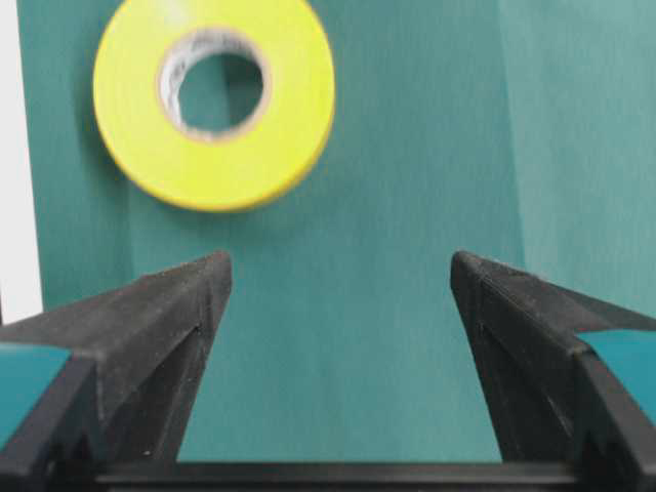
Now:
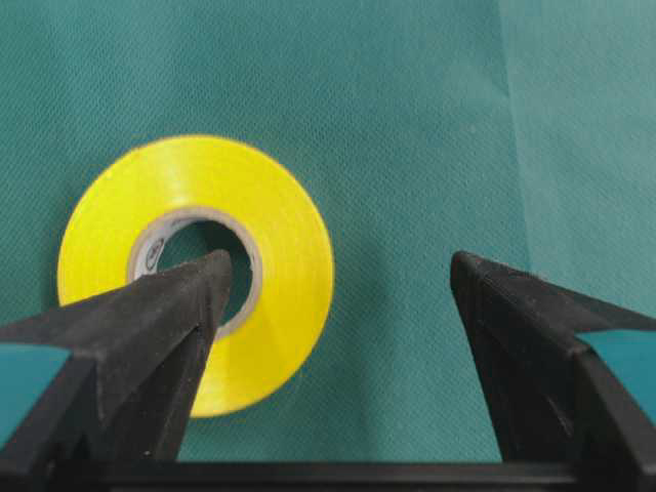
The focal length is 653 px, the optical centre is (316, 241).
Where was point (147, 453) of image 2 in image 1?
on the gripper
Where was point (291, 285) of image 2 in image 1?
[297, 91]
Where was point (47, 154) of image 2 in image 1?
out of view
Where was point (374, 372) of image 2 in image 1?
[367, 184]
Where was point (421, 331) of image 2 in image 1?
[409, 149]
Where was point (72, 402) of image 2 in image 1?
on the gripper
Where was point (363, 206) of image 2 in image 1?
[361, 40]
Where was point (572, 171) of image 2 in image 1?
[543, 13]
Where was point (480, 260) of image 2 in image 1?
on the gripper
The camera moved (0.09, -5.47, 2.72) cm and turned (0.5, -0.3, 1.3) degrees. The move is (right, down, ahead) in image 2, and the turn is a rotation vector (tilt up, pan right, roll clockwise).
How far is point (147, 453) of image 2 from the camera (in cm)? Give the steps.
Same point in image 1: it moves with the camera, so can't triangulate
Depth: about 12.4 cm
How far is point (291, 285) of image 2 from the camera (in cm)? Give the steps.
Same point in image 1: (297, 91)
Lens distortion: small
With the camera's turn undone = (297, 91) rotated by (-0.5, 0.3, -1.3) degrees = (297, 97)
Parallax in y = 97 - 285 = -188 px
Pixels from centre = 97 - 241 = -144 px
Depth = (focal length * move down - pixels from centre * move ahead) / parallax = (653 * (-5.47) - (-144) * 2.72) / (-188) = (-3571.91 - (-391.68)) / (-188) = -3180.23 / (-188) = 16.9 cm
